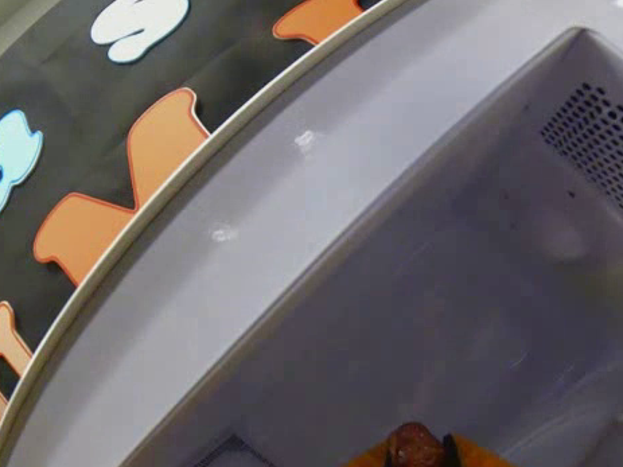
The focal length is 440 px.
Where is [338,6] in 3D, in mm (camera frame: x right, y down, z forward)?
(20, -405, 586)

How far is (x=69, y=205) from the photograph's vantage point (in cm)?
59.3

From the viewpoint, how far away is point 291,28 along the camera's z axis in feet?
1.93

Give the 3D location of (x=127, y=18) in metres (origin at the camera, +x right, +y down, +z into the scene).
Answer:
(-0.389, -0.465, 0.676)

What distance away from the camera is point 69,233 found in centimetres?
58.4

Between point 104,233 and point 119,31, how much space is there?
0.44 metres

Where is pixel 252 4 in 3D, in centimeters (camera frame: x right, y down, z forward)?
(-12.3, -42.8, 61.7)

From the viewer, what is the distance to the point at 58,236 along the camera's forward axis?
58.8 cm

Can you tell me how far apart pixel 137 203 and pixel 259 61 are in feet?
0.94

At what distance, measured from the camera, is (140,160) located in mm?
582

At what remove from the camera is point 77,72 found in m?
0.66

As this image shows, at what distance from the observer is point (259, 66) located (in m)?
0.58

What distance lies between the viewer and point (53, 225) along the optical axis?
59.3 centimetres

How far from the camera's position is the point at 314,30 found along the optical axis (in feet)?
1.91
